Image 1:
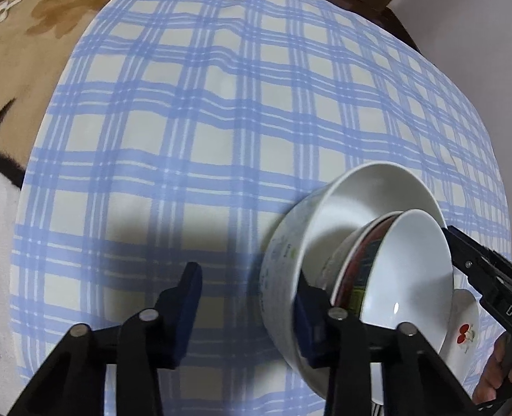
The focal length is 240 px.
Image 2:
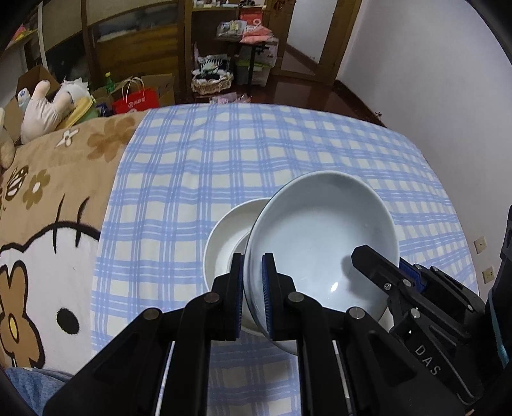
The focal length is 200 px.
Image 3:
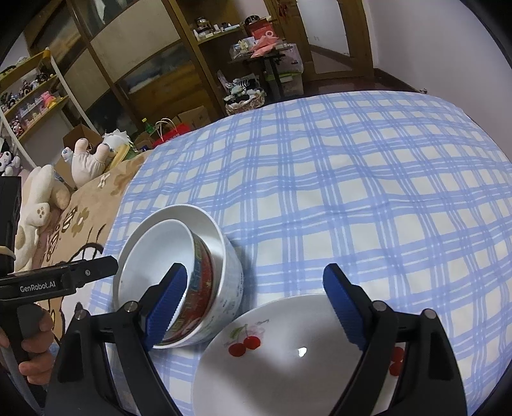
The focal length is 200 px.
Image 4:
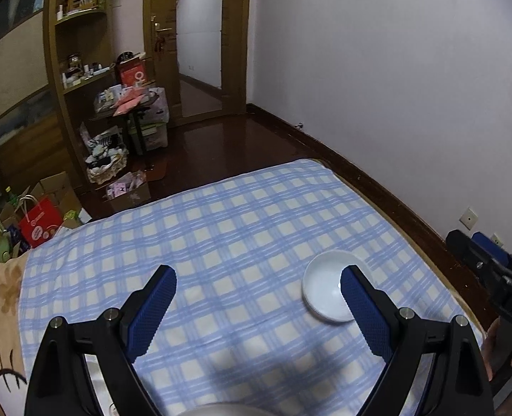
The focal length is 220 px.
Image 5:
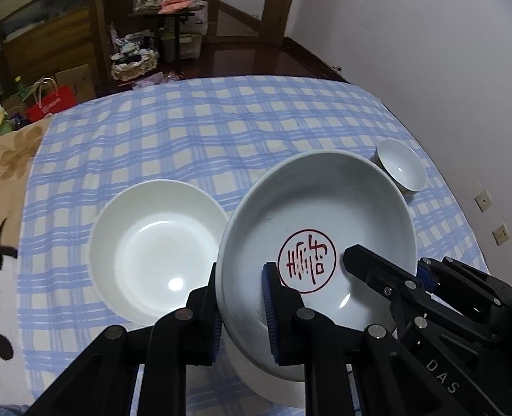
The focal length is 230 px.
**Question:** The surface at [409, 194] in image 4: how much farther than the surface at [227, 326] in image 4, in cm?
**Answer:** about 70.3 cm

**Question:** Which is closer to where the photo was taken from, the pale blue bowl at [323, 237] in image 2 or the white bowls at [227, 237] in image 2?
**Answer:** the pale blue bowl

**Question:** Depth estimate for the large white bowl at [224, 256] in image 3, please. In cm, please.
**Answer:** about 14.9 cm

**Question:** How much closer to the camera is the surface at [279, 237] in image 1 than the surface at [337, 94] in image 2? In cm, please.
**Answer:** 162.0 cm

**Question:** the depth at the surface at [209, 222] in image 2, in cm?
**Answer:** about 26.7 cm

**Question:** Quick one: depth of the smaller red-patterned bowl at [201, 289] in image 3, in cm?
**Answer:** about 12.9 cm

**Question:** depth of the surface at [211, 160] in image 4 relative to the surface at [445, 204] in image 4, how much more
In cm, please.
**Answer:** about 67.8 cm

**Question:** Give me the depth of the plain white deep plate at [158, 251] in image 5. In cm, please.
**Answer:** about 25.6 cm

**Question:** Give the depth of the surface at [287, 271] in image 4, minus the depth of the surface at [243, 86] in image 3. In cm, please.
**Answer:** -78.9 cm

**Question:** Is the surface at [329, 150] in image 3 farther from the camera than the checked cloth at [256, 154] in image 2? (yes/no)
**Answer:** no

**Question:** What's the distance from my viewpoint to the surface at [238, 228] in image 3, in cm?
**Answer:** about 23.6 cm

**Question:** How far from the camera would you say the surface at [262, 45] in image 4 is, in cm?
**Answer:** about 156.1 cm

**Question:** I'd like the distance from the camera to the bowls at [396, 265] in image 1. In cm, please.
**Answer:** about 14.5 cm

